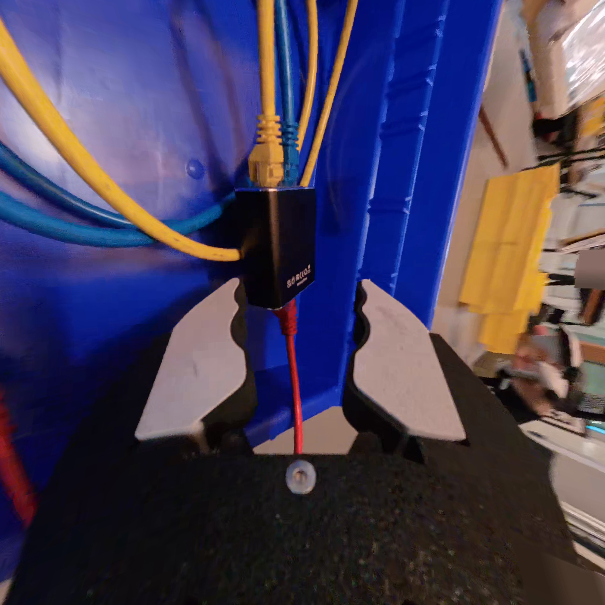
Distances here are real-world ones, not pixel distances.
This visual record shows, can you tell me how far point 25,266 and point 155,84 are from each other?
99 mm

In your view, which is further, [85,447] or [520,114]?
[520,114]

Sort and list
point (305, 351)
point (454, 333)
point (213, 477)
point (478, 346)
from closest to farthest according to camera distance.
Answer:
point (213, 477)
point (305, 351)
point (454, 333)
point (478, 346)

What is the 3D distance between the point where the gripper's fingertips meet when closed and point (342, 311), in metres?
0.056

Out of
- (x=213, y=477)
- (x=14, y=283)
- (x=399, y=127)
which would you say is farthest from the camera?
(x=399, y=127)

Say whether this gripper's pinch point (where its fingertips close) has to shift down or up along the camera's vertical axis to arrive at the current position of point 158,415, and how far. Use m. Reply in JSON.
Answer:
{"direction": "down", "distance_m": 0.039}

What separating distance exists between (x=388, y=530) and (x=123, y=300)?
14.0cm

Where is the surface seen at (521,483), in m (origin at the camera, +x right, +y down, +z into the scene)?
(0.044, 0.037, 0.052)

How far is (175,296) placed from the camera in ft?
0.474

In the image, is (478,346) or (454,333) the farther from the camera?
(478,346)

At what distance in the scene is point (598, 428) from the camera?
3.513 metres

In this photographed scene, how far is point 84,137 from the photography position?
0.350 feet

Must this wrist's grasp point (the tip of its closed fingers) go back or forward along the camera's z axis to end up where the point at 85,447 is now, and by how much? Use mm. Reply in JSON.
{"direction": "back", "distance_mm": 86}

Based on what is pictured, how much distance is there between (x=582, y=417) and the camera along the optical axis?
44.8cm

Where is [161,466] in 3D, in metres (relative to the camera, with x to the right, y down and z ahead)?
(-0.030, 0.035, 0.054)

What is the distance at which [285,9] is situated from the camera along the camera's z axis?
0.103 m

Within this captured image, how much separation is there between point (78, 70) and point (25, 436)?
15.6 centimetres

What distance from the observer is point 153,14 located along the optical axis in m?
0.113

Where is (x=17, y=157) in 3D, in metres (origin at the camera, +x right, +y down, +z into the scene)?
(-0.101, -0.052, 0.090)

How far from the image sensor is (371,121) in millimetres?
166

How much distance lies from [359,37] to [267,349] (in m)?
0.224

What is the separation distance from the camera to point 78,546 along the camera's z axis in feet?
0.141

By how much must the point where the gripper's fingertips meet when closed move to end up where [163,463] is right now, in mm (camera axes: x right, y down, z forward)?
(-29, 45, -89)

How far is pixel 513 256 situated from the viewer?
19.62 inches

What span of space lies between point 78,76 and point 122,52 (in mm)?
22

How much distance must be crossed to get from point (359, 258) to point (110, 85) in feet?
0.503
